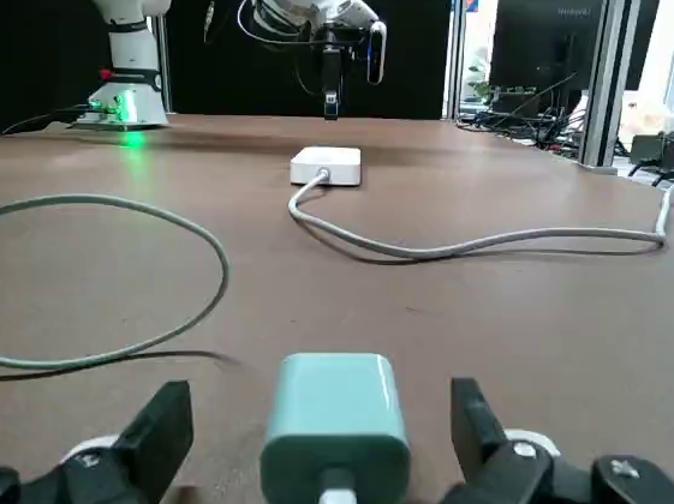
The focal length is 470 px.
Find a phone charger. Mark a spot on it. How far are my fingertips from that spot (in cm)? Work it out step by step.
Where the fingertips would meet: pixel (324, 384), depth ≈ 15.6 cm
Phone charger: pixel (328, 412), depth ≈ 13.8 cm
Ahead = object depth − fingertip depth = 13.8 − 15.6 = -1.8 cm
Right of the fingertips ≈ 0.2 cm
Down from the fingertips ≈ 0.2 cm
Straight-line distance = √(ahead² + right² + down²) = √((-1.8)² + 0.2² + 0.2²) = 1.8 cm
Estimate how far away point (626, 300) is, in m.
0.279
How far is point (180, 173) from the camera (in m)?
0.629
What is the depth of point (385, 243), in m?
0.371
